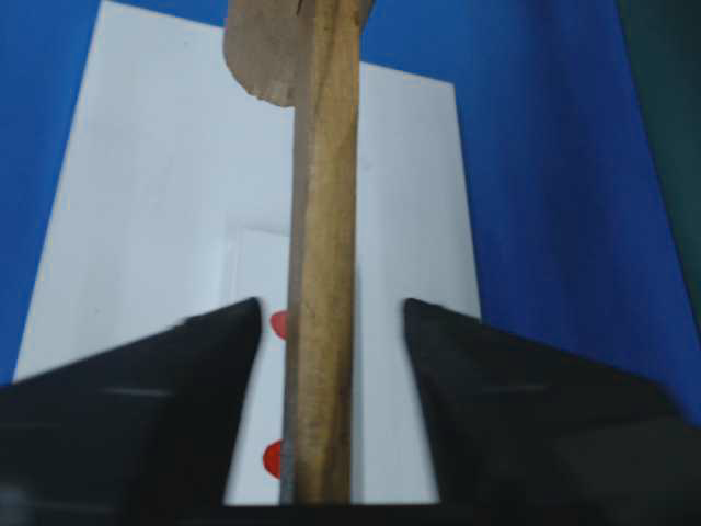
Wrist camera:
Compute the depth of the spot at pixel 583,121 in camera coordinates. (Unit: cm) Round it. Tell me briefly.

Seen from the camera, the spot at pixel 583,121 lies at a depth of 51 cm.

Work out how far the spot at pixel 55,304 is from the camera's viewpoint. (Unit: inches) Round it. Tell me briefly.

In this image, the depth of the spot at pixel 55,304 is roughly 13 in.

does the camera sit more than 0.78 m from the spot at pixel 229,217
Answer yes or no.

no

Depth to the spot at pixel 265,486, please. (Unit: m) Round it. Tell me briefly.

Relative to the camera, the spot at pixel 265,486 sits at a depth of 0.29 m.

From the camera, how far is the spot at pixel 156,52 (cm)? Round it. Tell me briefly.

The estimated depth of the spot at pixel 156,52 from the camera is 41 cm.

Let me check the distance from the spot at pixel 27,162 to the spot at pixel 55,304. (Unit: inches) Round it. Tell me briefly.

Between the spot at pixel 27,162 and the spot at pixel 55,304, the distance is 3 in.

